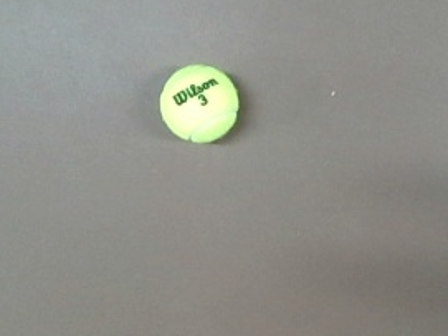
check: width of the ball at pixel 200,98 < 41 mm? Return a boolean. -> false
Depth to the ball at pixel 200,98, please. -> ~54.6 cm
